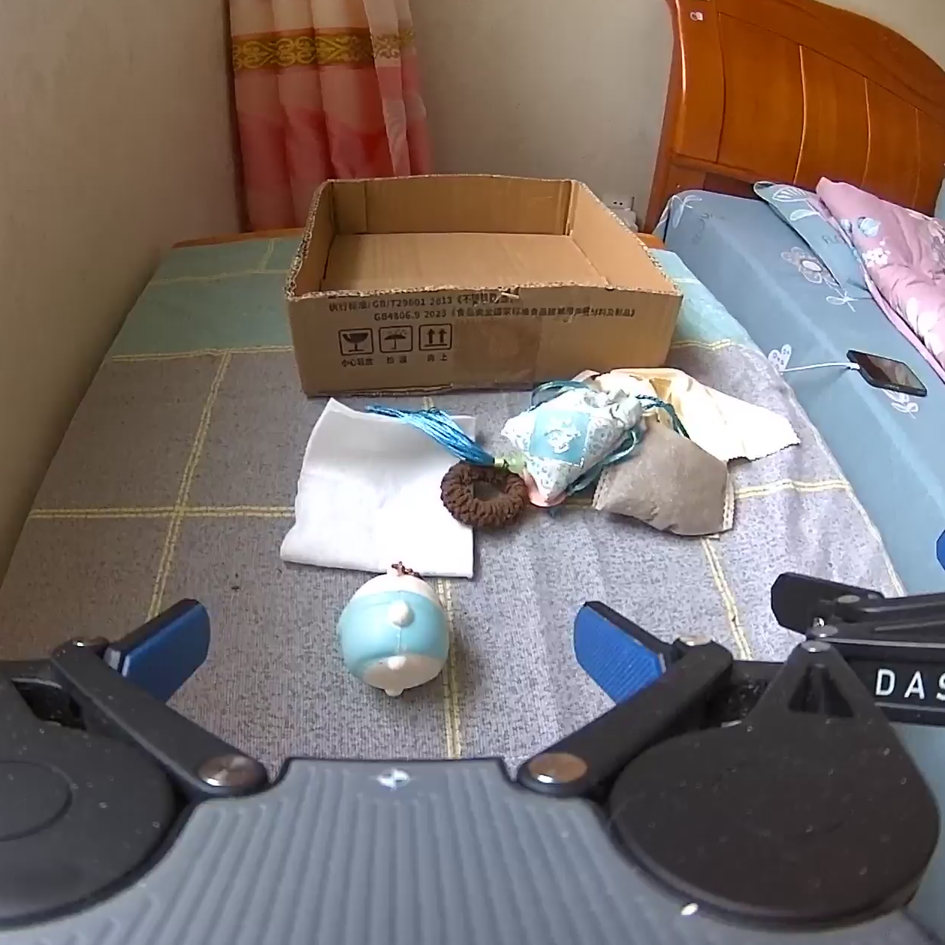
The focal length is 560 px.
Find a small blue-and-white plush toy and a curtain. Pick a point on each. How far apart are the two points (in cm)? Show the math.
Small blue-and-white plush toy: pixel (394, 641), depth ≈ 20.9 cm
Curtain: pixel (323, 95), depth ≈ 76.1 cm
Difference across the image ≈ 69.1 cm
Depth difference = 76.1 − 20.9 = 55.2 cm
Straight-line distance = √(difference across the image² + depth difference²) = √(69.1² + 55.2²) = 88.4 cm
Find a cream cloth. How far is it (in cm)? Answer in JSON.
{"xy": [736, 412], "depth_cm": 34.2}
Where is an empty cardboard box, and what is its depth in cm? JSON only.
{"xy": [478, 311], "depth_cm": 32.5}
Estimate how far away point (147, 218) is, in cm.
51.5
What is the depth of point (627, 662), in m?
0.109
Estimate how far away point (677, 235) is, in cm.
106.4
